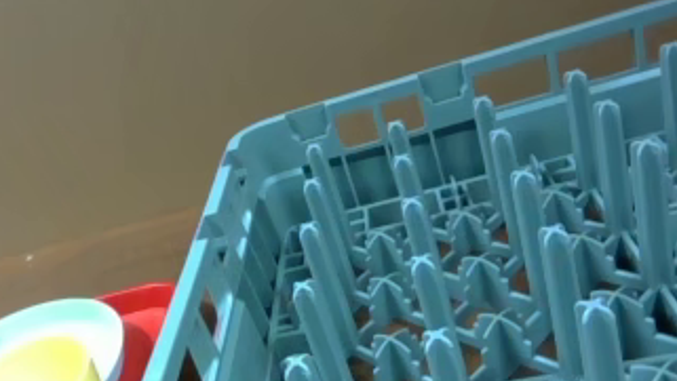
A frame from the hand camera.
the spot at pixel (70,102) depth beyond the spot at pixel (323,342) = 29.7 centimetres
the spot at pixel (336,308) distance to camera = 38.0 centimetres
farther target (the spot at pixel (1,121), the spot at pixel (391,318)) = the spot at pixel (1,121)
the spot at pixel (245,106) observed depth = 61.5 centimetres
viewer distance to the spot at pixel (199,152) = 63.4 centimetres
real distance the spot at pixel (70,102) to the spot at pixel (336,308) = 36.9 centimetres
